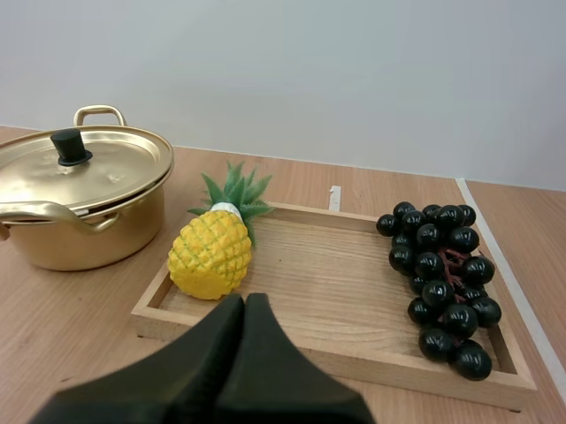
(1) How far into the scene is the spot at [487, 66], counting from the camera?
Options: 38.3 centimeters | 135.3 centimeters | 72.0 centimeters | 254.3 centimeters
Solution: 38.3 centimeters
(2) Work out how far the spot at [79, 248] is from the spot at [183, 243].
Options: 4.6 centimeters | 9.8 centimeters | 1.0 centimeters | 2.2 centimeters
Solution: 9.8 centimeters
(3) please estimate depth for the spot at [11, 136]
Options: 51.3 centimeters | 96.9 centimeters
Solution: 51.3 centimeters
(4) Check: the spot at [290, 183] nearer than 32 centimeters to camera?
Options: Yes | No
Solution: No
